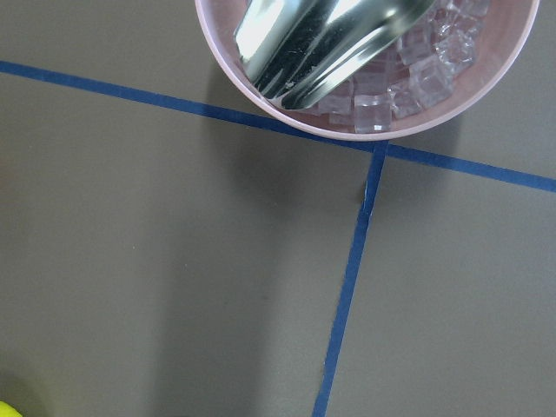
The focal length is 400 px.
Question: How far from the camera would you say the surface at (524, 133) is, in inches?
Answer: about 12.5 inches

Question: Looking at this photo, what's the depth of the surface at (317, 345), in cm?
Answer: about 32.6 centimeters

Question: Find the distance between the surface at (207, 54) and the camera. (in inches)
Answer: about 13.2 inches

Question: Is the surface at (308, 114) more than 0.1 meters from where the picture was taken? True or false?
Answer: true

